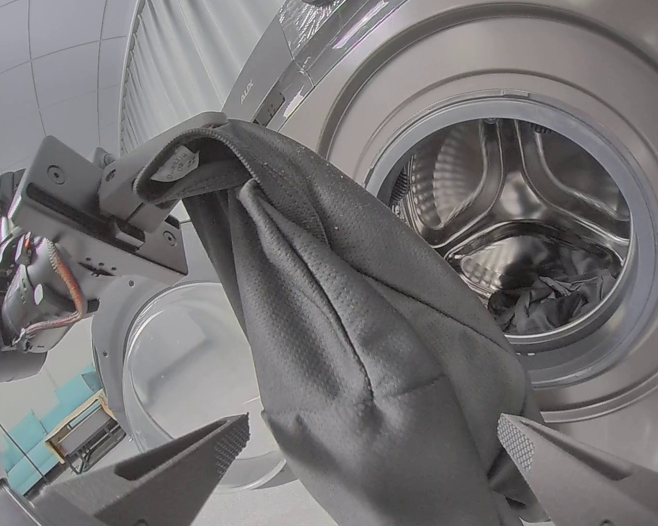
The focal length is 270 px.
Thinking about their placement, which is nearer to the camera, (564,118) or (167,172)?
(167,172)

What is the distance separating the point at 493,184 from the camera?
1.400ft

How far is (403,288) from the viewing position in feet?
0.34

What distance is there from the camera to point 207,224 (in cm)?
13.4

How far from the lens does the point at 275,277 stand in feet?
0.33

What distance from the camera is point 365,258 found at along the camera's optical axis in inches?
4.00

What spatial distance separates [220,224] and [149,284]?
28.0 centimetres

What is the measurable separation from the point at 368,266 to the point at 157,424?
18.34 inches

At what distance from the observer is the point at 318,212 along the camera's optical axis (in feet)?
0.34

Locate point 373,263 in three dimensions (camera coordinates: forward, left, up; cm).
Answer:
(10.2, -1.7, 0.0)

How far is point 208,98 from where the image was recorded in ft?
4.10

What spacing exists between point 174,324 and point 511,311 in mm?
570

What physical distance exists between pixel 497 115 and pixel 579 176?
327 mm

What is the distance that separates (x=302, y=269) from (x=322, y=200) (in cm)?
2.9

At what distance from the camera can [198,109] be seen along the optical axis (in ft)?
4.43

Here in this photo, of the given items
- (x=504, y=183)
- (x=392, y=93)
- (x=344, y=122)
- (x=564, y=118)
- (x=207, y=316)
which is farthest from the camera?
(x=504, y=183)

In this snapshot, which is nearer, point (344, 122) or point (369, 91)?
point (369, 91)

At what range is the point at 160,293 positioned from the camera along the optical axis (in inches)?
13.35

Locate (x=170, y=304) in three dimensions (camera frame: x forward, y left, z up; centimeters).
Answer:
(33.9, 21.7, -5.3)

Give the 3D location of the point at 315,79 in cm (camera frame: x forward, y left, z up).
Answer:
(25.8, 1.9, 19.8)

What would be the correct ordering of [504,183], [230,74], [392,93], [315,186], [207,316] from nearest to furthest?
[315,186] < [392,93] < [207,316] < [504,183] < [230,74]

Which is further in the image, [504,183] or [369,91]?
[504,183]

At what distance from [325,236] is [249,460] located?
1.456ft
